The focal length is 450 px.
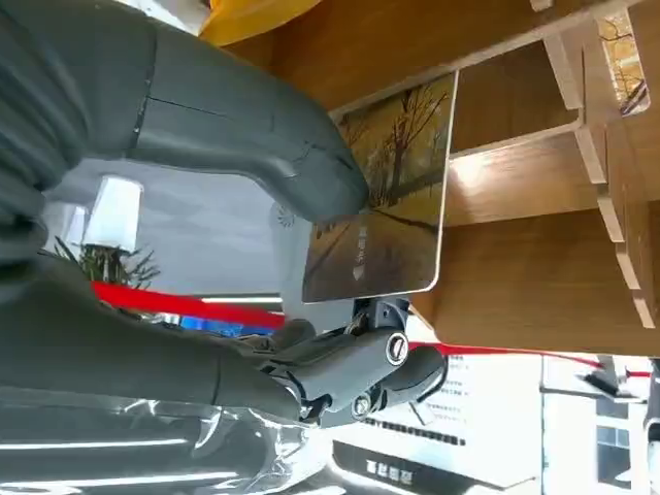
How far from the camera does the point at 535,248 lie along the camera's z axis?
20.4 cm

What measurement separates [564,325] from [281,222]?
1.21m

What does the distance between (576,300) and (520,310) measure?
2.5 centimetres

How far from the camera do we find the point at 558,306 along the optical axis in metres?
0.19

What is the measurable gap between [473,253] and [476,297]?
2.3 centimetres

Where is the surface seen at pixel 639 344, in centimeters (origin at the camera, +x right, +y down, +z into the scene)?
(11.9, 3.8, 16.5)

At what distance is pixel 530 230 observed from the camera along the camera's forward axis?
20.8 cm

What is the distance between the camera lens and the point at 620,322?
17.1 centimetres

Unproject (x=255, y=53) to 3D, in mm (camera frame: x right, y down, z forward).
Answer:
(-27, -70, 161)

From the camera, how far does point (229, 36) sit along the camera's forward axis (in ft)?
0.46

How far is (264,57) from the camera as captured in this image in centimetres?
16.4

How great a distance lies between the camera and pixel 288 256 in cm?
130.3

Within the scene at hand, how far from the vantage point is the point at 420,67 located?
0.378 feet

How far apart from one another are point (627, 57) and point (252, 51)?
0.408ft

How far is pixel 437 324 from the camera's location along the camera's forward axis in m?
0.23

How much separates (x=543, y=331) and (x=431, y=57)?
13.3cm

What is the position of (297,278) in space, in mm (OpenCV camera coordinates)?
(-89, 88, 1254)
